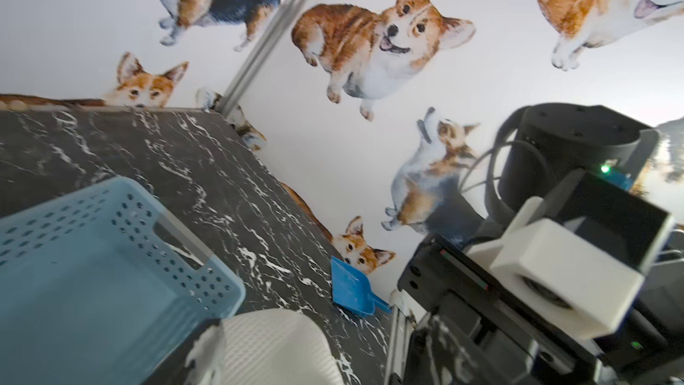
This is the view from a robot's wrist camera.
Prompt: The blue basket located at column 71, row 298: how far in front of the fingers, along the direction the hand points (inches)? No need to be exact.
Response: Close to 6 in.

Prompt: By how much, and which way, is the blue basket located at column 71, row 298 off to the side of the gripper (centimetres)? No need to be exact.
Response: 28 cm left, roughly.

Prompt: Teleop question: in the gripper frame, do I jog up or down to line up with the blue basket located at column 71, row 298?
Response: Shift down.

